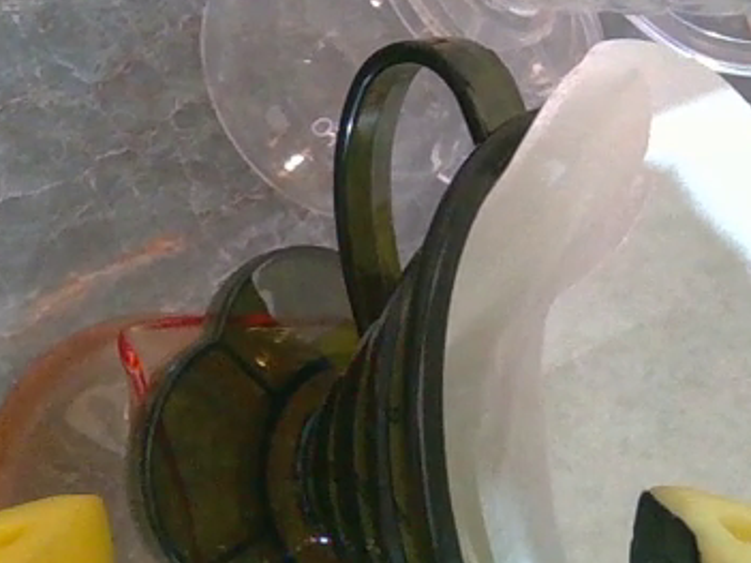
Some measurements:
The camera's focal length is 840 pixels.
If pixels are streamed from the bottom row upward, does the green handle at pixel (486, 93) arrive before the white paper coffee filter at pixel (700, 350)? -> no
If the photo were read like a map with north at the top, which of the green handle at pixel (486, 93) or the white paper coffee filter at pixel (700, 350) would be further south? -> the white paper coffee filter
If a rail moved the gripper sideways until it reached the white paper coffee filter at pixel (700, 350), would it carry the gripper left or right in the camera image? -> right
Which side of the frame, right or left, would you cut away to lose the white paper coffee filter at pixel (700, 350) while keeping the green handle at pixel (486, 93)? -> right
